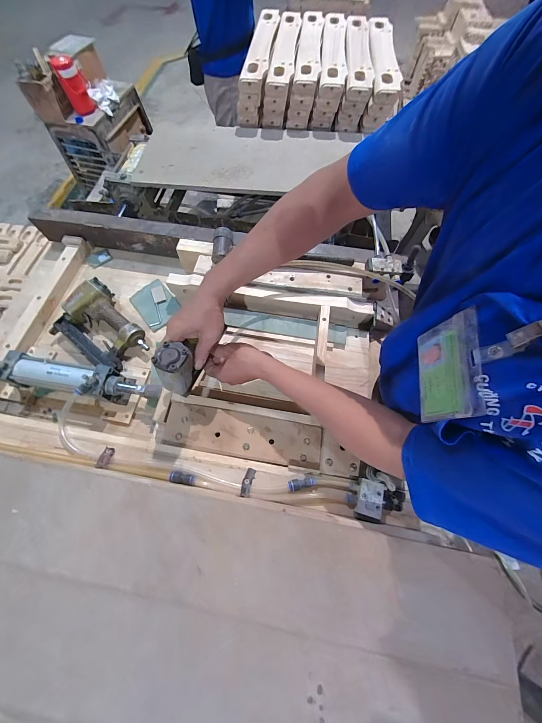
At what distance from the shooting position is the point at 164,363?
38.0cm

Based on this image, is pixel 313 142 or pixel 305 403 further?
pixel 313 142

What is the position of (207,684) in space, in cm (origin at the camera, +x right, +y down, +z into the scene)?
(-7.1, 35.1, 30.2)

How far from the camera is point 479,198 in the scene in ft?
0.797

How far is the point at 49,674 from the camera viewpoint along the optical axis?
0.977 feet

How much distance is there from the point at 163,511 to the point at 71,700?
187mm

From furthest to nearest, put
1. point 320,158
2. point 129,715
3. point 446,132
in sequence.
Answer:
point 320,158
point 129,715
point 446,132

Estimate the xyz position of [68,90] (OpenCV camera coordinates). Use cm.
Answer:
(-102.7, -137.1, 128.2)

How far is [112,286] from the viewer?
2.265 feet

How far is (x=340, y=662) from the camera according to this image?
1.020 feet

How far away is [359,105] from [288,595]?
1.100 metres

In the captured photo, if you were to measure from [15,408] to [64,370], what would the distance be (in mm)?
165

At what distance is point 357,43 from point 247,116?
1.332 ft

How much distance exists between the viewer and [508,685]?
0.306 metres

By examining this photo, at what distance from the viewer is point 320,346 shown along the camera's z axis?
1.852 feet

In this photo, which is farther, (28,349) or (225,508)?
(28,349)

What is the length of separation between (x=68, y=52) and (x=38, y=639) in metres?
2.405

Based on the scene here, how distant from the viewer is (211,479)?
446 millimetres

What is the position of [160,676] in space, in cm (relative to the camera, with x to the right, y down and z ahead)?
(-12.3, 34.4, 30.2)

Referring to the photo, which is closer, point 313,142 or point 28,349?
point 28,349

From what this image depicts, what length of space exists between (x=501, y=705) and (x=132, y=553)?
1.441 ft

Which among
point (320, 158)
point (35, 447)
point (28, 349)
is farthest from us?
point (320, 158)

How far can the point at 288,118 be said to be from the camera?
774 millimetres
